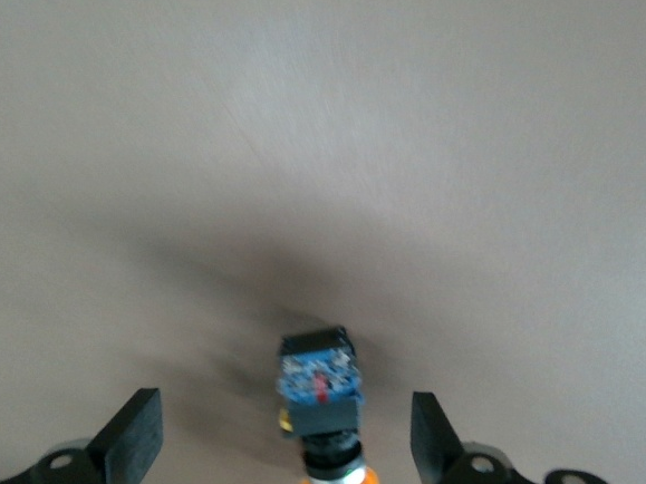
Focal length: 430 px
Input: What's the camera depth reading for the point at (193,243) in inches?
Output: 8.1 inches
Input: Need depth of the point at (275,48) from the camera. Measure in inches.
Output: 7.6 inches
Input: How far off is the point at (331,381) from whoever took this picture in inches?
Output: 7.4 inches
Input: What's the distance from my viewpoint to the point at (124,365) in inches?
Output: 8.4 inches
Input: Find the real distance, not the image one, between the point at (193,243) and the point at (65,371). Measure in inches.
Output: 3.7 inches
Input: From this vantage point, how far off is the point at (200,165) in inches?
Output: 7.9 inches
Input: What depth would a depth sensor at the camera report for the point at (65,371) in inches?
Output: 8.4 inches
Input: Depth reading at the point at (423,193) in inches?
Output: 8.1 inches
